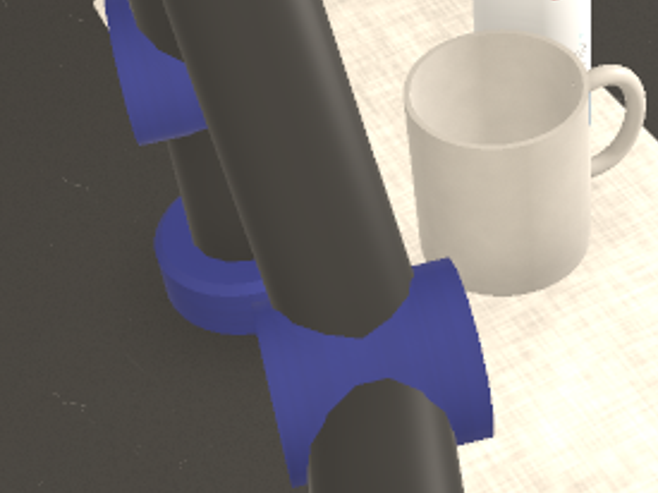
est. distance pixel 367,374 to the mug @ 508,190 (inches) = 7.6
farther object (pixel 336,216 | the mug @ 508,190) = mug @ 508,190
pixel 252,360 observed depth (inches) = 28.1
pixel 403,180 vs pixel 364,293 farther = pixel 403,180
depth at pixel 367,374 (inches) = 19.7
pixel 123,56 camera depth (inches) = 24.3
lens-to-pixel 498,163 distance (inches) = 25.9
